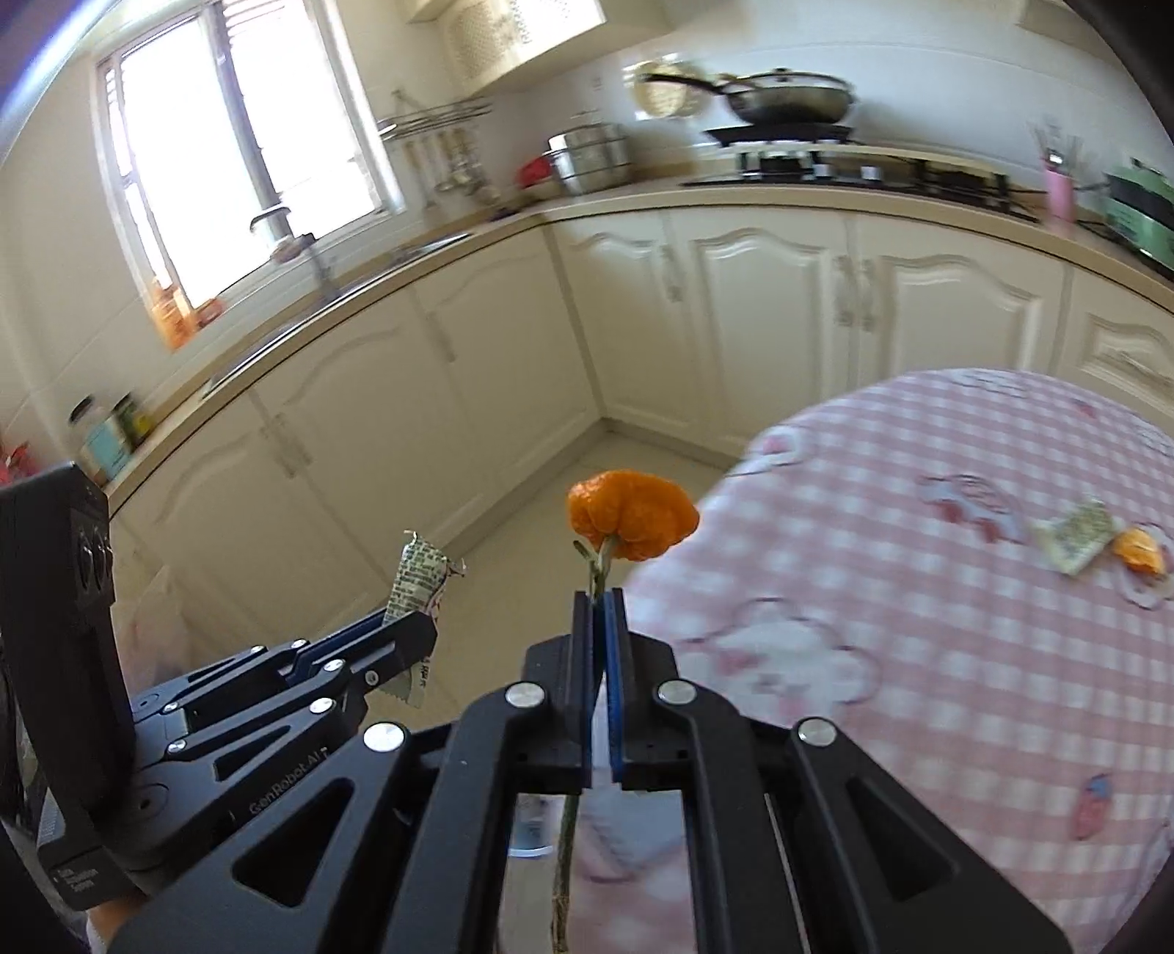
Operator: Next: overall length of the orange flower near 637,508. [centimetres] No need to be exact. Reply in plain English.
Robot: In real life, the orange flower near 637,508 is about 4cm long.
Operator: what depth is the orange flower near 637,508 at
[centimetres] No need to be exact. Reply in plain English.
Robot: Measured from the camera, the orange flower near 637,508 is 12cm away.
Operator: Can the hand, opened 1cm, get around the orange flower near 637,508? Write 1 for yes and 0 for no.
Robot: 0
